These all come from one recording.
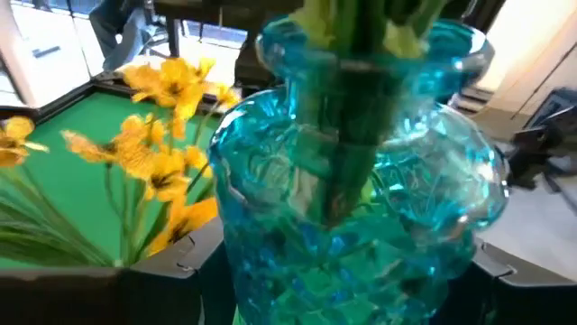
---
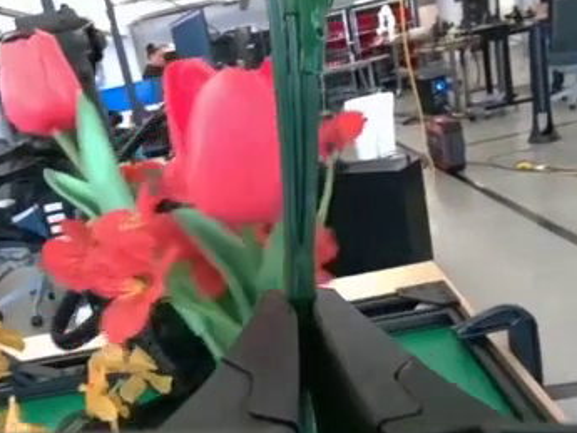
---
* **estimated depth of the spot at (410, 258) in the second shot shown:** 273.5 cm
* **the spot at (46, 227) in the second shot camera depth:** 204.8 cm
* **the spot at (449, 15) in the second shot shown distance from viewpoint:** 524.6 cm
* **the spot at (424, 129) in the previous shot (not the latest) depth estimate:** 6.1 cm
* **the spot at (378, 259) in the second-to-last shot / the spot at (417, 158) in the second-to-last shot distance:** 2.2 cm
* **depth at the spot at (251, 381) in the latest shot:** 6.6 cm
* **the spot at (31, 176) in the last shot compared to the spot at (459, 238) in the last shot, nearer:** The spot at (31, 176) in the last shot
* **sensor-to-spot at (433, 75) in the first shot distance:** 5.1 cm
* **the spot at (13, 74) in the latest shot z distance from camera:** 22.2 cm
